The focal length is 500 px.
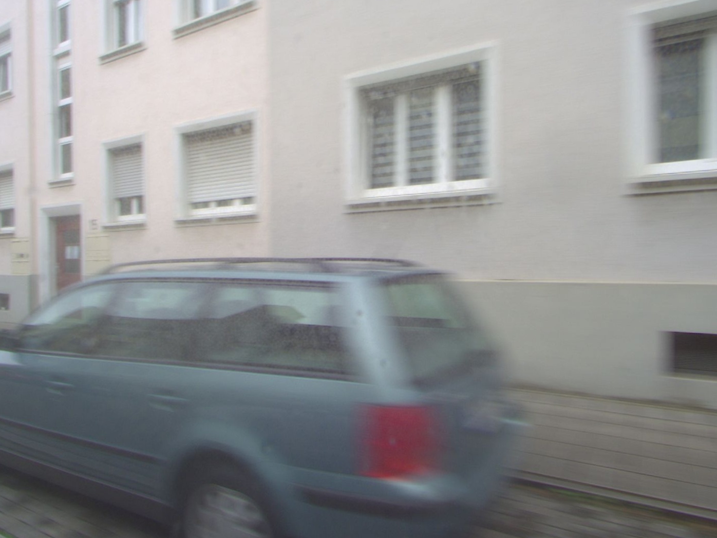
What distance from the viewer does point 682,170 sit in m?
4.84

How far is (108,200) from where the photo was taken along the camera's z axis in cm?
958

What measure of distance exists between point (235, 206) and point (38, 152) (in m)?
6.03

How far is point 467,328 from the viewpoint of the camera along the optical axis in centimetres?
286

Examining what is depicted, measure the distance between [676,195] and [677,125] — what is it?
0.74m

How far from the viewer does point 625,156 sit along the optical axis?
4.88 metres

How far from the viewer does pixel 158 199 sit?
28.9 feet

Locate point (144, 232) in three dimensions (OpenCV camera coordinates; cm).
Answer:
(-389, -64, 901)

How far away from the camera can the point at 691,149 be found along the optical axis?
485cm

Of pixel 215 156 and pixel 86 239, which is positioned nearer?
pixel 215 156

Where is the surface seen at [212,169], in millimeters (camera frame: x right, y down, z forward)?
(-2465, -1601, 8389)

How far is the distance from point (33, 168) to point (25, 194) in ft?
1.95

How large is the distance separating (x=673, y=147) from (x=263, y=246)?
5276mm

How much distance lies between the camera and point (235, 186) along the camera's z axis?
8.13 metres

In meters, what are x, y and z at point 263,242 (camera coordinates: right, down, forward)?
(-1.46, -0.39, 7.60)

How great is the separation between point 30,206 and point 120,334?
33.6ft

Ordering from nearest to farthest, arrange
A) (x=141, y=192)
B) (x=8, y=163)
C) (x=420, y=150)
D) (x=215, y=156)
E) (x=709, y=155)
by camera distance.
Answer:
(x=709, y=155) < (x=420, y=150) < (x=215, y=156) < (x=141, y=192) < (x=8, y=163)

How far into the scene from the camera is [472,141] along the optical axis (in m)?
5.98

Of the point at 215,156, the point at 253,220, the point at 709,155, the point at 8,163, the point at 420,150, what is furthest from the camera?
the point at 8,163

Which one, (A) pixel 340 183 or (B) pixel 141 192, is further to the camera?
(B) pixel 141 192

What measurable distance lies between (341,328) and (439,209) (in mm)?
2945

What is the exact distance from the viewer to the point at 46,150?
35.6ft

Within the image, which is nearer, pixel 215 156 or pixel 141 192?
pixel 215 156
